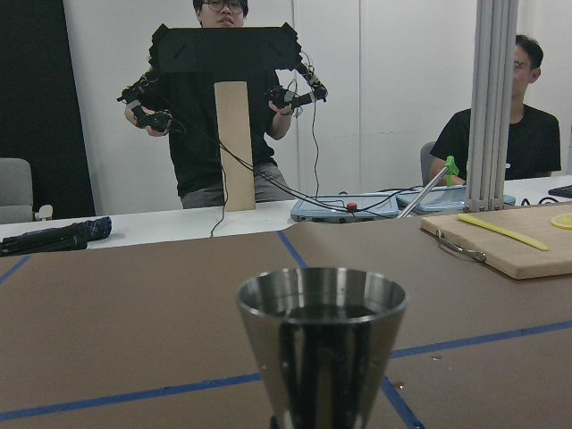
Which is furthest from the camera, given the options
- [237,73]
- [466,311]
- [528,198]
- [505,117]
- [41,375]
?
[528,198]

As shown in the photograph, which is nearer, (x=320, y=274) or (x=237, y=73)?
(x=320, y=274)

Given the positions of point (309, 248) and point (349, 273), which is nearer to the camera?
point (349, 273)

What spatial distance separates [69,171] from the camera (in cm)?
226.5

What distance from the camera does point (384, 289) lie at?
0.597ft

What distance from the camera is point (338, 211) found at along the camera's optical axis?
1139mm

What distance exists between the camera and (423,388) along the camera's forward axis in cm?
31.6

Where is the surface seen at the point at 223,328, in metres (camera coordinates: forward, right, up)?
(0.417, -0.063, -0.112)

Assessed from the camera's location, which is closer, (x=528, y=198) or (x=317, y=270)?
(x=317, y=270)

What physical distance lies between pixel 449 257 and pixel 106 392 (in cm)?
44.7

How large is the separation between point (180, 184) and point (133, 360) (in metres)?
1.358

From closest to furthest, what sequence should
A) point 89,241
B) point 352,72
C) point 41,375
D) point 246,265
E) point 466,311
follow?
point 41,375 → point 466,311 → point 246,265 → point 89,241 → point 352,72

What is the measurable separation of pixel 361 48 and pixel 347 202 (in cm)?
171.1

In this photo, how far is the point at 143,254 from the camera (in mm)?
645

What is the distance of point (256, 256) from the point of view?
610 mm

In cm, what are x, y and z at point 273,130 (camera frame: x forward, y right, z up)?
(174.7, -5.7, 36.1)

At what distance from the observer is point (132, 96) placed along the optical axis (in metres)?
1.318

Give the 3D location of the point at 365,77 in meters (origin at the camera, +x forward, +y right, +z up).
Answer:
(2.653, 0.507, 0.891)

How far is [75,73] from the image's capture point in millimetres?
2278

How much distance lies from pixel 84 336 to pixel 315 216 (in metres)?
0.787

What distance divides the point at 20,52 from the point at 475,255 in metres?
2.384

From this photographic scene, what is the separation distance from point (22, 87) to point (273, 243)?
2.099m

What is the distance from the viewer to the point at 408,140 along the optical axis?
282.6 centimetres
